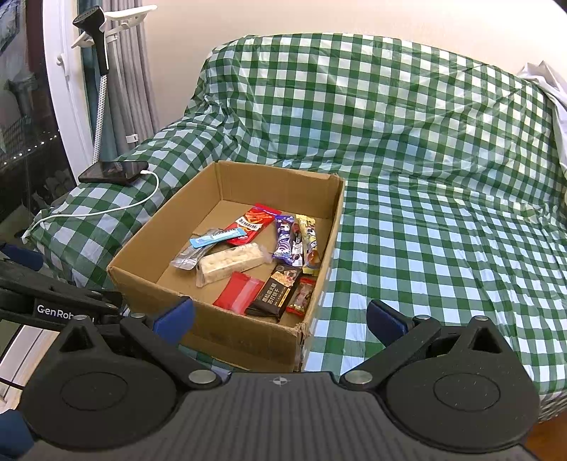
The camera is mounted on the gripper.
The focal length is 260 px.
[request] Estimate the camera's range to the red pack at [239, 292]. Give it in metres. Digits only.
[reply] 0.394
[request] depth of the surface at [483, 202]
Give it in metres. Digits only.
[reply] 0.635
[request] Estimate depth: the surface at [449, 289]. Give it in metres. Digits only.
[reply] 0.424
[request] What is the depth value of the surface at [192, 210] in metres? Digits only.
[reply] 0.505
[request] In terms of distance from the camera, does the surface at [215, 90] exceed the surface at [99, 332]? Return a boolean.
[reply] True
